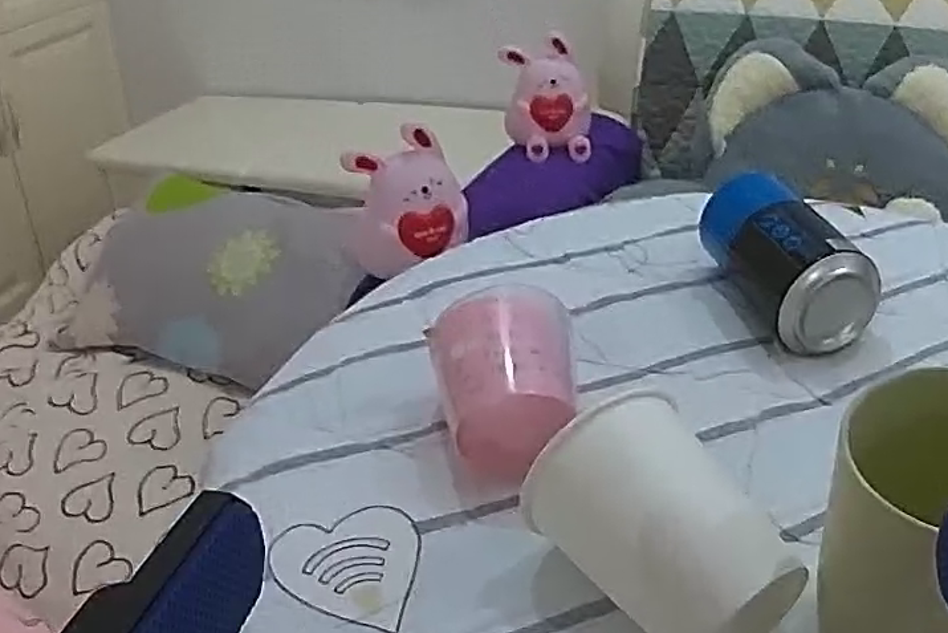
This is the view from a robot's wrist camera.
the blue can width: 5.9 cm
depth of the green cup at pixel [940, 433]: 25.1 cm
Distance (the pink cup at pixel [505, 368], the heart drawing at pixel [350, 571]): 10.6 cm
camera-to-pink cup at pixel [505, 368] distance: 33.8 cm
